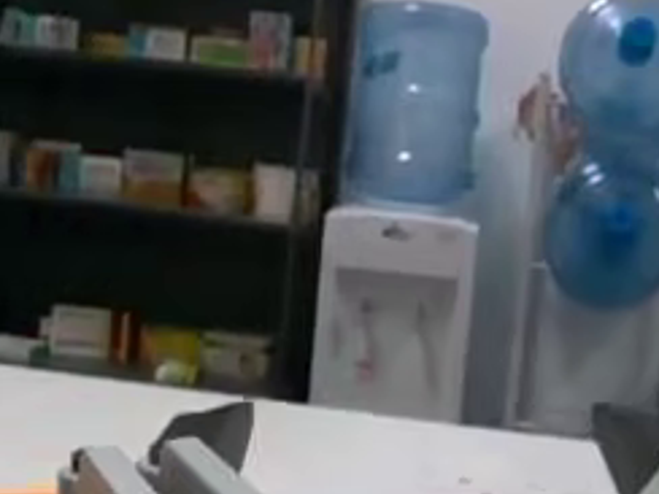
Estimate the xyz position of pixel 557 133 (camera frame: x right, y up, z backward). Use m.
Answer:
(0.447, 0.222, -1.717)

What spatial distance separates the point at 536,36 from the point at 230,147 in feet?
2.482

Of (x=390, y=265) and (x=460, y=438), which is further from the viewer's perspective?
(x=390, y=265)

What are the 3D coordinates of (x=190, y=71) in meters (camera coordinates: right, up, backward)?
(-0.293, 0.376, -1.919)

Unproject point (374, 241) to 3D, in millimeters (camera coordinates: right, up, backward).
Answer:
(87, 12, -1695)

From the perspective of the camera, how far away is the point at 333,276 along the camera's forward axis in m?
1.722

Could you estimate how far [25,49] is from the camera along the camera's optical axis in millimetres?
1926

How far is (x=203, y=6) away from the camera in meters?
2.081

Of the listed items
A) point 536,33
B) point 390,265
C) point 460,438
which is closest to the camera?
point 460,438

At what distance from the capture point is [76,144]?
2.192m

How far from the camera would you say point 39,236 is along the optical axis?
2.232 metres

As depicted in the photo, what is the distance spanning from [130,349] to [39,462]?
1.534 metres

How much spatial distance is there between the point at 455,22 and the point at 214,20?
25.09 inches

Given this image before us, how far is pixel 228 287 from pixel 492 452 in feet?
4.952

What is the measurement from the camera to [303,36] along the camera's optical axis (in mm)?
2037

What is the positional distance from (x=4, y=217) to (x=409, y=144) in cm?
108.1

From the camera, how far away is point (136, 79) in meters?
2.172

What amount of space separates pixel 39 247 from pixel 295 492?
1.793 metres

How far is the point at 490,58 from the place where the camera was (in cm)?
199.8

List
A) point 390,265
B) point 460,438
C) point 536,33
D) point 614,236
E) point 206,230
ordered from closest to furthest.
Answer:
point 460,438, point 614,236, point 390,265, point 536,33, point 206,230

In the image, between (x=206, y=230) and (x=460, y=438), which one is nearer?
(x=460, y=438)

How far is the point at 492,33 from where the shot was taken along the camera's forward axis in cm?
199.2

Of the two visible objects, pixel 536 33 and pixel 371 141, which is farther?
pixel 536 33
